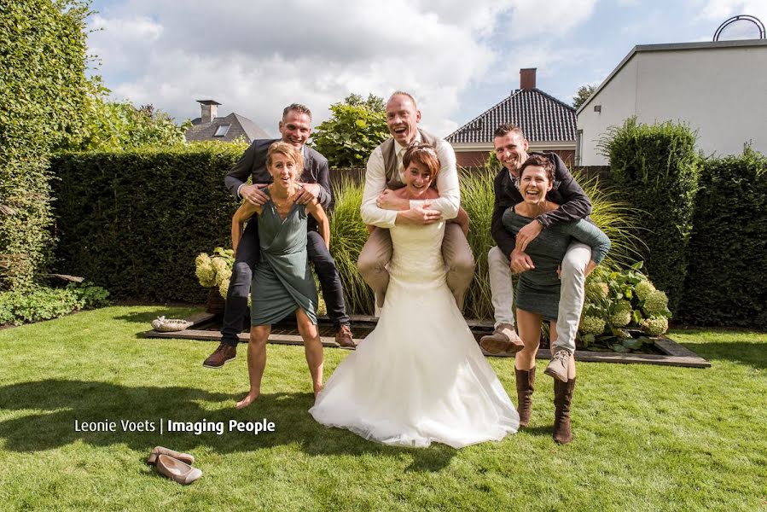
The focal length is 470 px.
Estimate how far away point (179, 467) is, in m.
2.645
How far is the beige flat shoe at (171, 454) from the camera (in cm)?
278.1
